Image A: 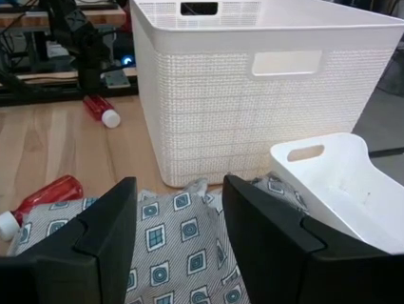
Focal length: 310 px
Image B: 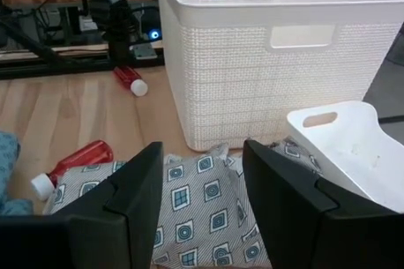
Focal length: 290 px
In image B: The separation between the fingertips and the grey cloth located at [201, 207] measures 6.6 inches.
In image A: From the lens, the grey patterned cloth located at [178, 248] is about 10.3 inches away.
